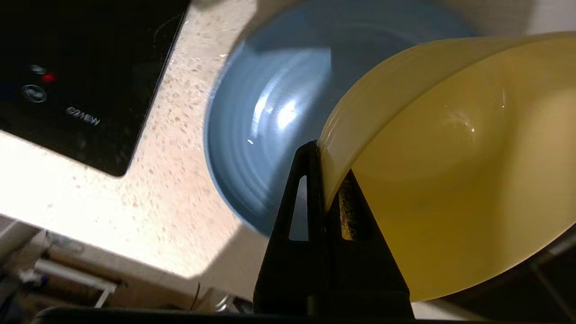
**Depth to the spot at (440, 119), please.
A) 154 mm
B) 485 mm
C) 274 mm**
A

**distance from camera to the spot at (120, 34)?
A) 405 mm
B) 280 mm
C) 133 mm
D) 193 mm**
D

**does the camera sit more than 80 mm from the spot at (393, 201)
A) Yes
B) No**
A

**Depth estimate for the spot at (143, 151), please.
A) 341 mm
B) 234 mm**
B

**Does the spot at (267, 116) appear closer to the camera than the spot at (509, 119) in this picture?
A) No
B) Yes**
A

**What distance is the spot at (26, 178) from the camera at?
A) 239 mm
B) 110 mm**
A

**Measure the straight-line distance from the spot at (143, 151) to the spot at (440, 119).
A) 81 mm
B) 131 mm
C) 212 mm
D) 50 mm**
C

